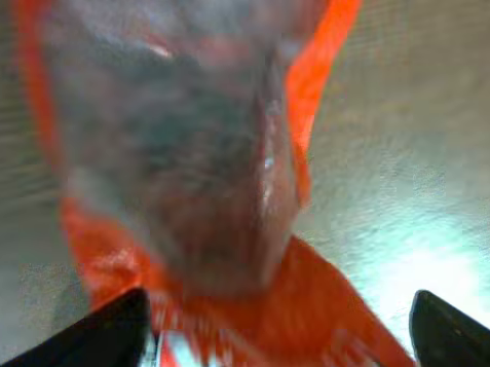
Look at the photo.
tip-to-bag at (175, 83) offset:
left: 0.04 metres, up: 0.06 metres, forward: 0.04 metres
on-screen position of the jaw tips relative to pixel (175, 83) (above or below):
below
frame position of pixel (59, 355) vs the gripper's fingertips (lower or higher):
lower
